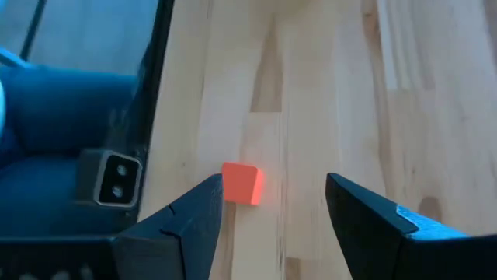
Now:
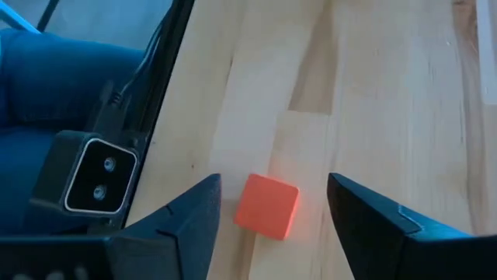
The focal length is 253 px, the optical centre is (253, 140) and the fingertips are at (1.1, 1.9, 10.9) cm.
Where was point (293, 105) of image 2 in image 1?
[253, 108]
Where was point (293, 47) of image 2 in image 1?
[249, 63]
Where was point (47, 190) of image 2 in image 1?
[83, 193]
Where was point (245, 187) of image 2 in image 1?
[222, 172]
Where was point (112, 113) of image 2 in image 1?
[118, 133]
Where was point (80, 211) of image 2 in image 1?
[107, 205]
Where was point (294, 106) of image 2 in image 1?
[254, 108]
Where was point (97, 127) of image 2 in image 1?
[110, 144]
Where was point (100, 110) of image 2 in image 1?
[110, 133]
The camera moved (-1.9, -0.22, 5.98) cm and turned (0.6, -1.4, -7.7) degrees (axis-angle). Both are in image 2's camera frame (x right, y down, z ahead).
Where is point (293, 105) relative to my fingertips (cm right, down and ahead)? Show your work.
Same point in image 1: (253, 108)
Lens distortion: small
With the camera's turn undone = (253, 108) rotated by (-0.6, 1.4, 7.7) degrees = (263, 111)
Disparity in x = 263 - 293 = -30 px
Pixels from centre = 263 - 253 = 10 px
Depth = (focal length * move right - pixels from centre * move ahead) / disparity = (253 * (-1.9) - 10 * 5.98) / (-30) = (-480.7 - 59.8) / (-30) = -540.5 / (-30) = 18.0 cm
Right of the camera = (x - centre x) * depth / focal length = (293 - 253) * 18.0 / 253 = 2.8 cm
Down from the camera = (y - centre y) * depth / focal length = (105 - 140) * 18.0 / 253 = -2.5 cm
Offset = (right, down, depth) - fingertips = (2.8, -2.5, 18.0) - (1.1, 1.9, 10.9) = (1.7, -4.4, 7.1) cm
Would the fingertips close on that exact spot? no
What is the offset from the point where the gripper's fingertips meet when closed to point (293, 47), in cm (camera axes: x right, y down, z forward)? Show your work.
Same point in image 1: (249, 63)
Lens distortion: small
With the camera's turn undone = (249, 63) rotated by (-0.6, 1.4, 7.7) degrees = (265, 66)
Disparity in x = 265 - 293 = -28 px
Pixels from centre = 265 - 253 = 12 px
Depth = (focal length * move right - pixels from centre * move ahead) / disparity = (253 * (-1.9) - 12 * 5.98) / (-28) = (-480.7 - 71.76) / (-28) = -552.46 / (-28) = 19.7 cm
Right of the camera = (x - centre x) * depth / focal length = (293 - 253) * 19.7 / 253 = 3.1 cm
Down from the camera = (y - centre y) * depth / focal length = (47 - 140) * 19.7 / 253 = -7.2 cm
Offset = (right, down, depth) - fingertips = (3.1, -7.2, 19.7) - (1.1, 1.9, 10.9) = (2.0, -9.1, 8.8) cm
Would the fingertips close on that exact spot? no
